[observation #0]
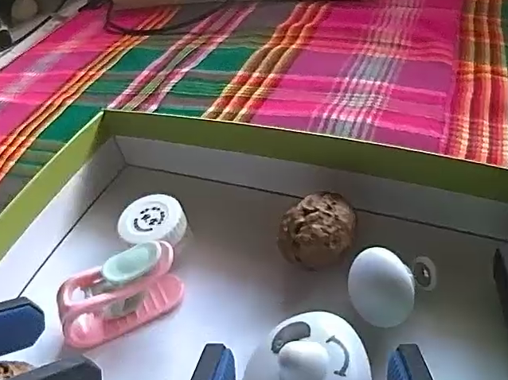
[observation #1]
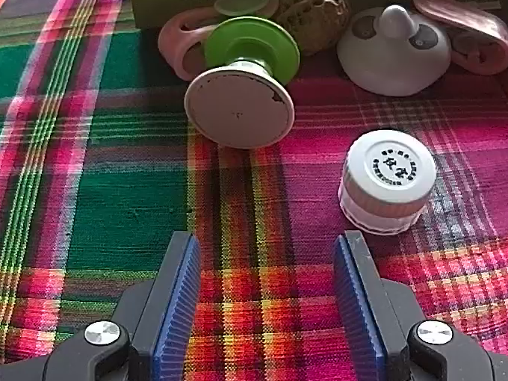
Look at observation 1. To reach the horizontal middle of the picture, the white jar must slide left.
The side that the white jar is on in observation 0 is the left.
